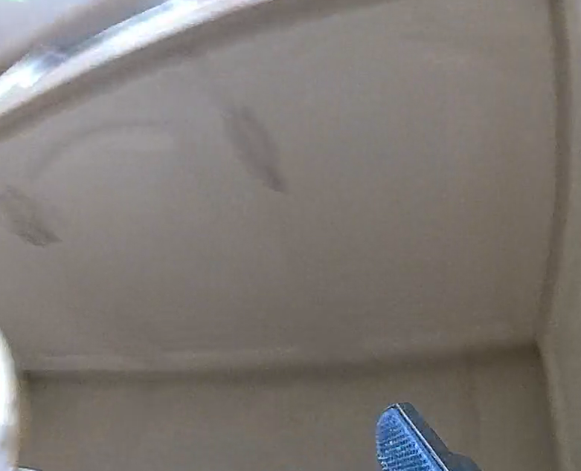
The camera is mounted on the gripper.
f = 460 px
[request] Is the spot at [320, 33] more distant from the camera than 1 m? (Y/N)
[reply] N
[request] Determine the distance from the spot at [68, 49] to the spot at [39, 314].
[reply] Approximately 0.678 m
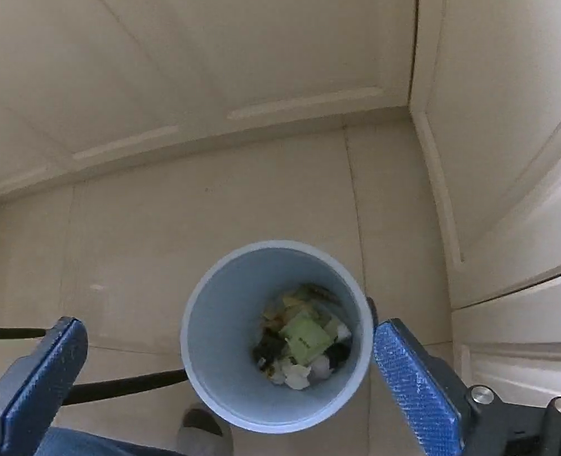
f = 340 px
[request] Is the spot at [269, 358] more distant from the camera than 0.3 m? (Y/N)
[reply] Y
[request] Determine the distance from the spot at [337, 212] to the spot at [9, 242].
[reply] Approximately 1.074 m
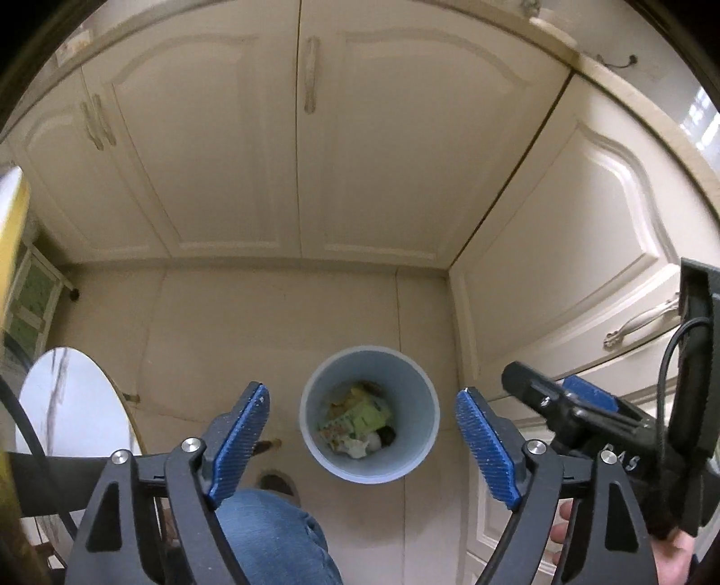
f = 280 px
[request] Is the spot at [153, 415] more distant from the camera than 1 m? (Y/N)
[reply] N
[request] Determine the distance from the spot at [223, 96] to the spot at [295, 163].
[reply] Approximately 0.189 m
